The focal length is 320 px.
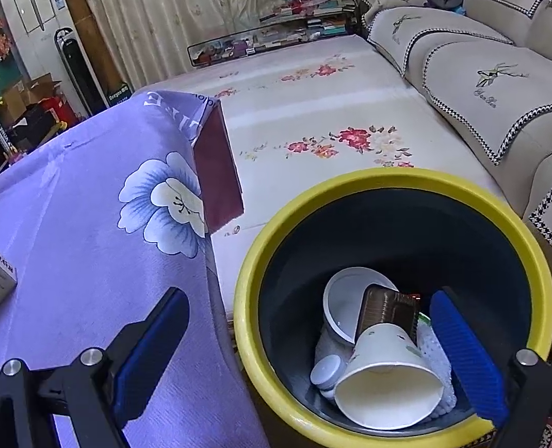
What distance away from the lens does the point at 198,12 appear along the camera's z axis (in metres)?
2.186

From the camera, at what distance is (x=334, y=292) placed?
0.328m

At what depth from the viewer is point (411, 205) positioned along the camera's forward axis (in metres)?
0.270

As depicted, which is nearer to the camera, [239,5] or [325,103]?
[325,103]

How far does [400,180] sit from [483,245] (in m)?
0.095

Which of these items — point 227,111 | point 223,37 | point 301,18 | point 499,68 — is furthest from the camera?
point 223,37

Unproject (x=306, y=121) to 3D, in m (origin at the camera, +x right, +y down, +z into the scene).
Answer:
(0.122, -0.422, 1.256)

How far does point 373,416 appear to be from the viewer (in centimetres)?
20.2

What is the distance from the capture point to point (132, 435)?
128 mm

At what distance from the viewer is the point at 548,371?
0.051 meters

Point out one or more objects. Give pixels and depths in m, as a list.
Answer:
- paper cup (387, 377): 0.198 m
- yellow-rimmed bin (255, 261): 0.237 m

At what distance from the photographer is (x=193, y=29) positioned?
2291 millimetres

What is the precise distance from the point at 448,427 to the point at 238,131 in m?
1.327

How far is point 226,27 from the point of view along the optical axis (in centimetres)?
231.1

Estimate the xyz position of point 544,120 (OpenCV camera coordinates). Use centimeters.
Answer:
(65.7, -25.0, 54.2)

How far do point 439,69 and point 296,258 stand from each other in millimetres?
1040

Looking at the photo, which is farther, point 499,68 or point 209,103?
point 499,68

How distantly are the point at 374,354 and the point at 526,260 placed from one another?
0.137m
